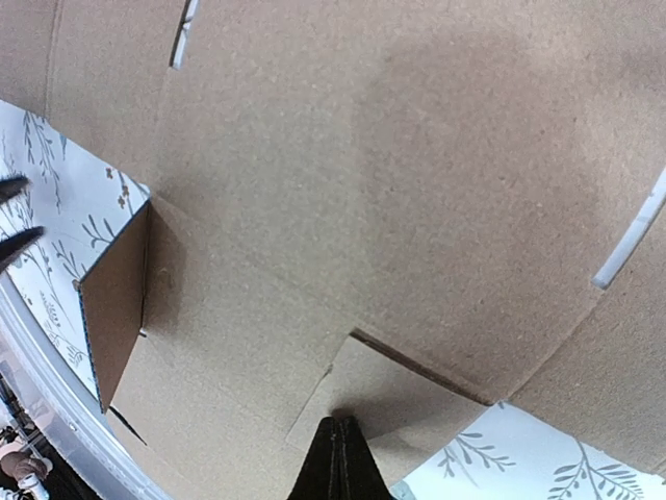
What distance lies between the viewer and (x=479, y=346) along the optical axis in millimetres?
70

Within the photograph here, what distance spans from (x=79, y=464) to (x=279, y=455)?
520 millimetres

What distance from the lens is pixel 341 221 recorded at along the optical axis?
0.072m

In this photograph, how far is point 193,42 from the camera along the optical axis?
0.229ft

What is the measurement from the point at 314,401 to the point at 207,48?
96 millimetres

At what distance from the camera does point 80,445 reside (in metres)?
0.286

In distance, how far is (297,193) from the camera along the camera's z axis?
0.242 ft

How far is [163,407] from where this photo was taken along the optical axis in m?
0.137

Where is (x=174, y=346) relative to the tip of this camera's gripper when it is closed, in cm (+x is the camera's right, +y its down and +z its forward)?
(-5.8, -1.8, 2.0)

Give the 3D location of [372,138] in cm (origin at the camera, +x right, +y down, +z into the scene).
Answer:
(0.7, -2.0, 6.4)

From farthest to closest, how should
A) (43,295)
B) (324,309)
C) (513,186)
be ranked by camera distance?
(43,295)
(324,309)
(513,186)

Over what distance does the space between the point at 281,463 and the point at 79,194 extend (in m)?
0.126

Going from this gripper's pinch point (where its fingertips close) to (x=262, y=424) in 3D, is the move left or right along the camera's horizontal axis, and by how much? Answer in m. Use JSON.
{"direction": "left", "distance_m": 0.026}

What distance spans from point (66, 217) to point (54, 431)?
47.5cm

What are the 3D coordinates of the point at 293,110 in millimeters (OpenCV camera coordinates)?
(-8, -27, 67)

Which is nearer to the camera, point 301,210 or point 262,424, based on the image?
point 301,210

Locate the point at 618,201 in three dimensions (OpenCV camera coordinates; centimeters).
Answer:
(5.2, -0.9, 5.0)

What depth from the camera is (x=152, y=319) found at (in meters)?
0.113

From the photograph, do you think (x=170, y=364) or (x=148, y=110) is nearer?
(x=148, y=110)

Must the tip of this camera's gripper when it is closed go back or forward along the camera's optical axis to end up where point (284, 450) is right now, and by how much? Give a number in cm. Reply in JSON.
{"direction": "forward", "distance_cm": 1.8}

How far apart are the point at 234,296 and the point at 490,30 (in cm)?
8.5

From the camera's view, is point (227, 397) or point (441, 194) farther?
point (227, 397)

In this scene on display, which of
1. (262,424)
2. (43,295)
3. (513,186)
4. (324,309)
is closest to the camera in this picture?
(513,186)

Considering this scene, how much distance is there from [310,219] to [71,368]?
23.2cm

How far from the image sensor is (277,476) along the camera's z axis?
121 mm

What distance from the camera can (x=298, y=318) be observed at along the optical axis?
0.086 m

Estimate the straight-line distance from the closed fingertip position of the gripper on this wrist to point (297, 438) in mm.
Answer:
21
